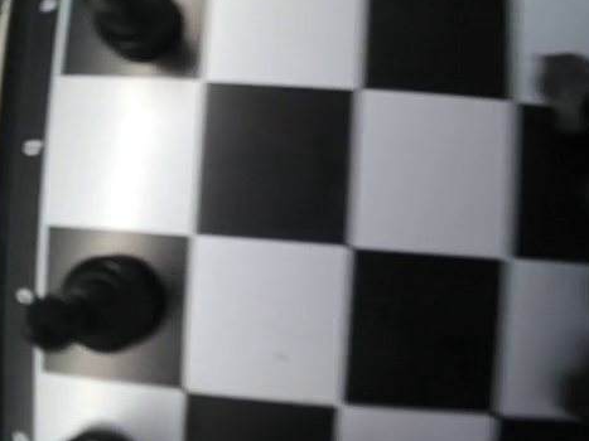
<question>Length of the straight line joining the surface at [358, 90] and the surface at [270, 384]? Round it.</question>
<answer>Estimated: 6 centimetres.</answer>
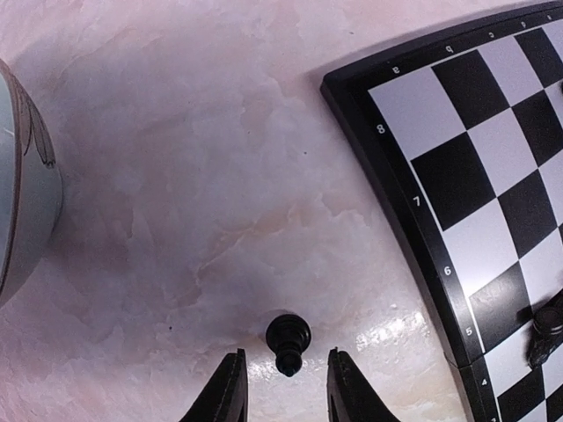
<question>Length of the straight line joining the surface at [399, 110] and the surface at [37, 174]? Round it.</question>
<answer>Estimated: 14 centimetres.</answer>
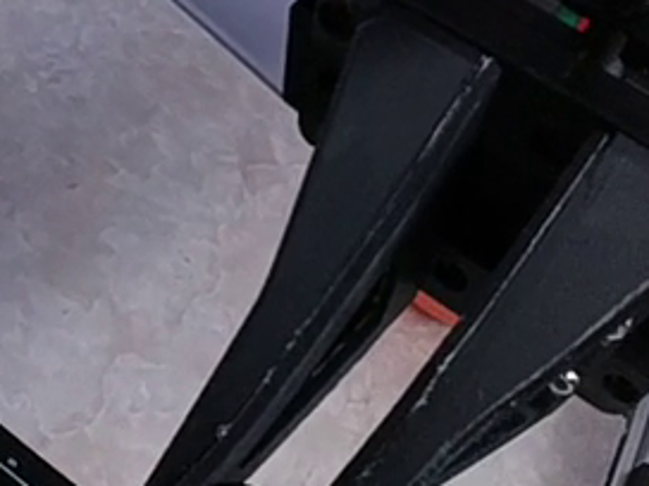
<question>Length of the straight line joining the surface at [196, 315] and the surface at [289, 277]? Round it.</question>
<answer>Estimated: 31 centimetres.</answer>
